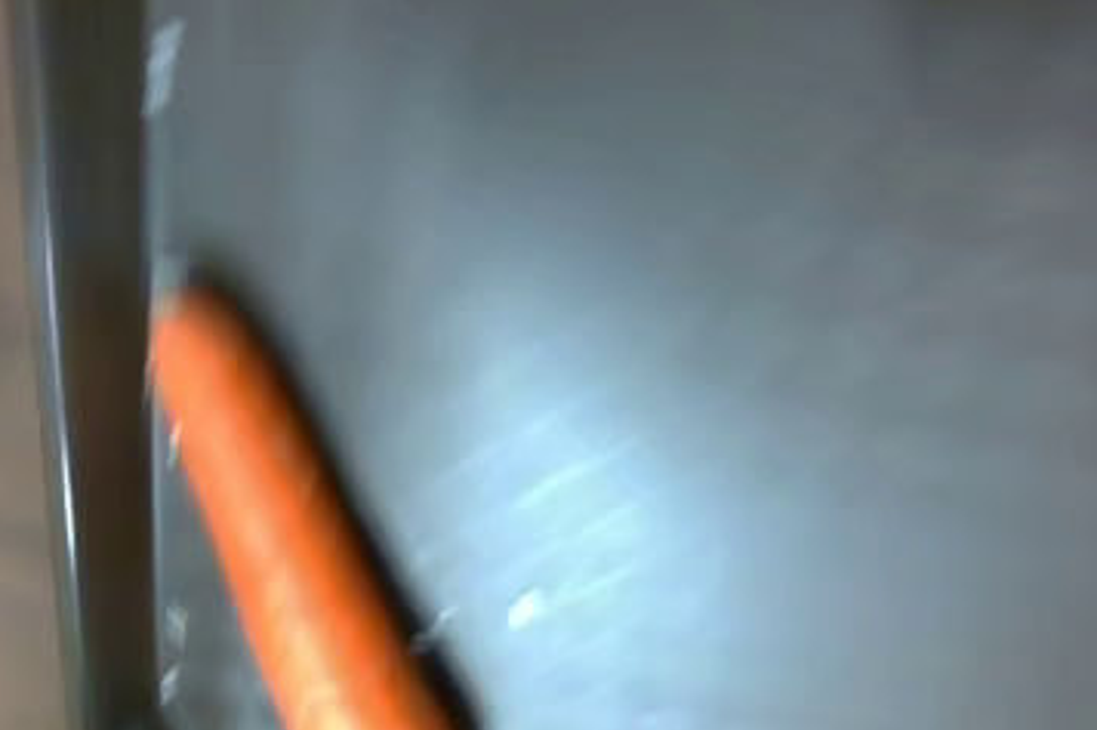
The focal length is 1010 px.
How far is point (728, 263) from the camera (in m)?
0.172
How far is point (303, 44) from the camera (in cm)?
15.8
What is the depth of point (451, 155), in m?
0.166
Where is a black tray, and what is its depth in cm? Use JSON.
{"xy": [858, 272], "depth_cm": 17.1}
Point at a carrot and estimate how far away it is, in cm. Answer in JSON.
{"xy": [365, 719], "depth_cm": 21.1}
